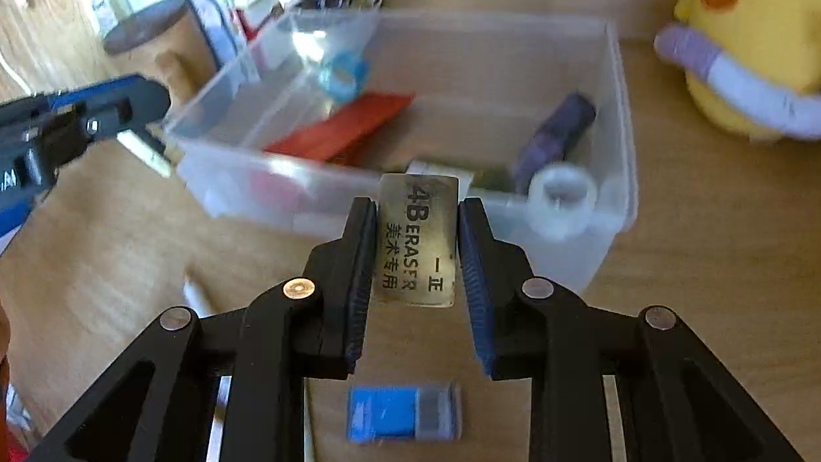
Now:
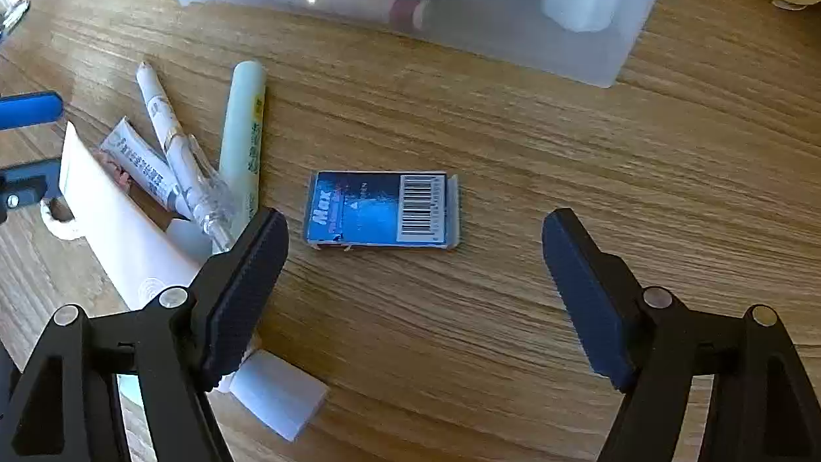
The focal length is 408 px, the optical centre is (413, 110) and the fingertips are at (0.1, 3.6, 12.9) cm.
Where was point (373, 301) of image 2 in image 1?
out of view
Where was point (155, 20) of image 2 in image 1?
[187, 225]
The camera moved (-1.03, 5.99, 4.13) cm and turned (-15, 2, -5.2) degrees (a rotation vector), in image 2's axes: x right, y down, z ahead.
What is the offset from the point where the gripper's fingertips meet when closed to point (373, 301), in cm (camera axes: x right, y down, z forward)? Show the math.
In image 1: out of view, so can't triangulate
Depth ≈ 12.0 cm
Right of the camera ≈ -1.3 cm
Down from the camera ≈ 6.1 cm
Offset = (right, down, depth) - fingertips = (-1.3, 6.1, 12.0) - (0.1, 3.6, 12.9) = (-1.4, 2.5, -0.9) cm
If I closed now, would that point be between the fingertips? no
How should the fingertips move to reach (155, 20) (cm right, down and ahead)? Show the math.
In image 1: (187, 225)
Lens distortion: too large to triangulate
Depth ≈ 22.0 cm
Right of the camera ≈ -16.6 cm
Down from the camera ≈ -5.8 cm
Offset = (right, down, depth) - fingertips = (-16.6, -5.8, 22.0) - (0.1, 3.6, 12.9) = (-16.7, -9.4, 9.1) cm
If I closed now, would that point be between the fingertips? no
